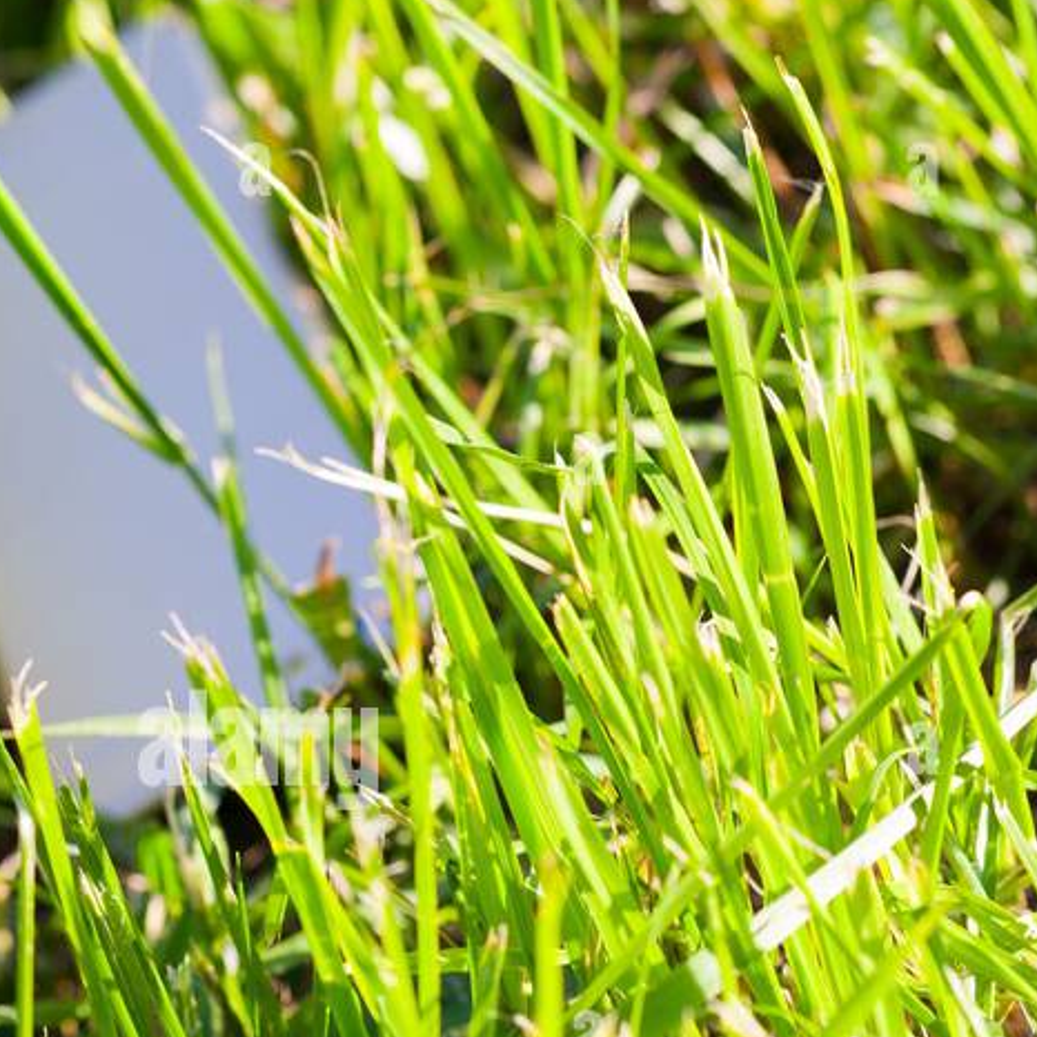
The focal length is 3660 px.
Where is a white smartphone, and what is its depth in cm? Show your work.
Position in the image: (52, 455)
Edge pixels: (38, 85), (161, 791)
Size in pixels = √((161 - 38)² + (791 - 85)²) = 717 px
Real size ≈ 11.0 cm
Depth = focal length · real size / size in pixels = 3660 · 11.0 / 717 = 56.2 cm
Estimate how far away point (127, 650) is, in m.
0.542
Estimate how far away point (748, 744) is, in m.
0.418
